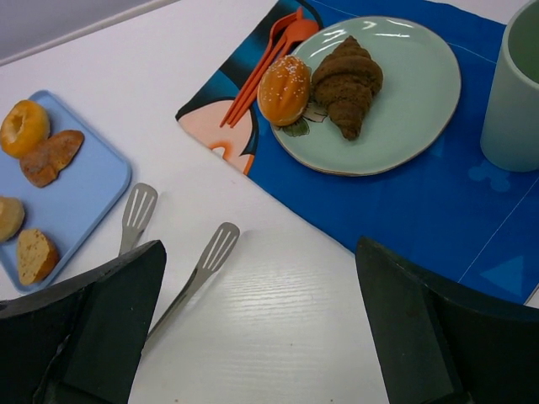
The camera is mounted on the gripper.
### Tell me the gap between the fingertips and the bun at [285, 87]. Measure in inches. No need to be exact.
9 inches

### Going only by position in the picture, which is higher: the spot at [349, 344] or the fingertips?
The fingertips

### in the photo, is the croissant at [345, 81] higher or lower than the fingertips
Higher

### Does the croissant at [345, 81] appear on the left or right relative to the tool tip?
Right

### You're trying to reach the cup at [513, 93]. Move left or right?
Right

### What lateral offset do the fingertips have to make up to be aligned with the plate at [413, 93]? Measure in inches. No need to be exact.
Right by 6 inches

